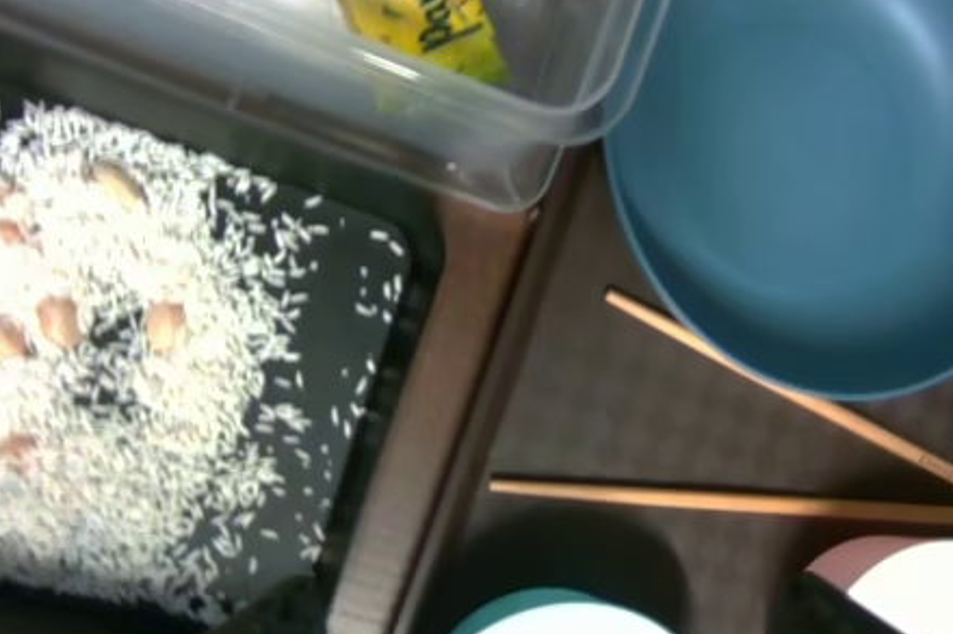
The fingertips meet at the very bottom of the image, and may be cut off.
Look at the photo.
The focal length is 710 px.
[request] to point at the yellow snack wrapper how must the gripper move in left right and up down
[centimeters] Reply in plain English.
[reply] I'd say 4.4 cm to the left and 7.5 cm up.
[request] Looking down the gripper's axis, how far ahead of the tips is the yellow snack wrapper? [centimeters] Reply in plain English.
[reply] About 19.8 cm along the axis.
